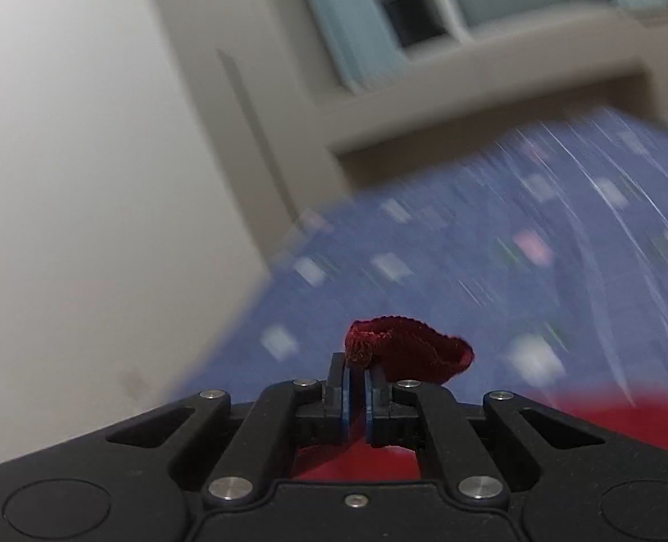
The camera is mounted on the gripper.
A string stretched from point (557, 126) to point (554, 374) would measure 86.6 centimeters.
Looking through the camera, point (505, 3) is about 179.3 centimeters away.
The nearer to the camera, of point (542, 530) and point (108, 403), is point (542, 530).
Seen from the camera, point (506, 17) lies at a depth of 182.2 centimeters.
